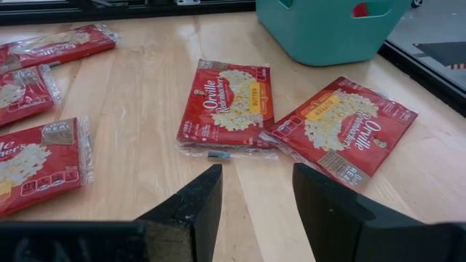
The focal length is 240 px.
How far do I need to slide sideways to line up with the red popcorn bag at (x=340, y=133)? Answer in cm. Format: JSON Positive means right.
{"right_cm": 10}

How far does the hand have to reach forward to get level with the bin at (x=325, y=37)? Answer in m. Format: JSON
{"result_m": 0.26}

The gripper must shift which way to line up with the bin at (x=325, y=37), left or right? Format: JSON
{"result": "right"}

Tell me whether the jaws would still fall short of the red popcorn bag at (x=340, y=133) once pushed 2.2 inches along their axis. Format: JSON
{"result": true}

